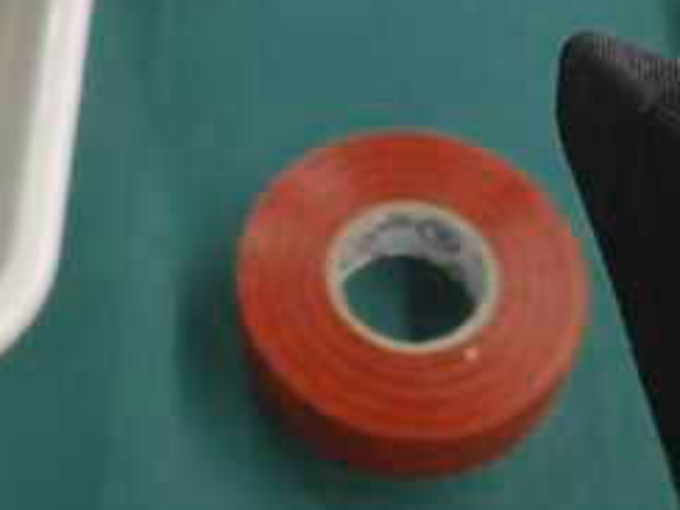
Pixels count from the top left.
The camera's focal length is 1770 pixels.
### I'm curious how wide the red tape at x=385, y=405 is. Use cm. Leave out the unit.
7.2

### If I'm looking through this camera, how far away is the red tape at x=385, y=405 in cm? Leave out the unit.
35.5

